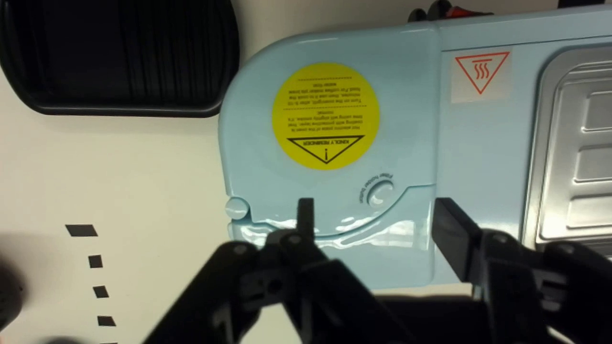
Operator: Relative to the breakfast maker @ (416, 144), how far back does pixel (213, 14) sit?
Robot: 166mm.
Operator: distance camera the button @ (380, 193)
Robot: 227mm.
Operator: I'm trying to tell which is farther from the camera, pixel (167, 117) or pixel (325, 83).
Robot: Pixel (167, 117).
